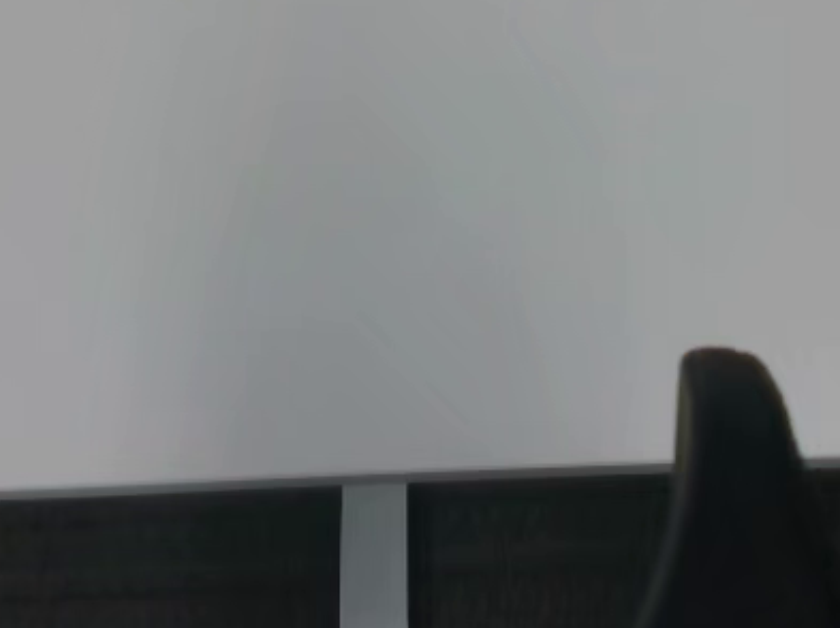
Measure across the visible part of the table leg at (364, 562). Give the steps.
True size ≈ 6.8 cm
Opposite edges: (340, 562), (407, 562)
Size in the image = 407 − 340 = 67 px
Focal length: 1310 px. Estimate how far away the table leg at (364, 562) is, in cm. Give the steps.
Depth = focal length × true size / size in the image = 1310 × 6.8 / 67 = 133.0 cm
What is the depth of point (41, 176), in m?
0.53
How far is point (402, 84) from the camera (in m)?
0.54
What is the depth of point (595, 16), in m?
0.55
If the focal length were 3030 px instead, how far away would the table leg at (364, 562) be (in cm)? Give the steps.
Depth = focal length × true size / size in the image = 3030 × 6.8 / 67 = 307.5 cm
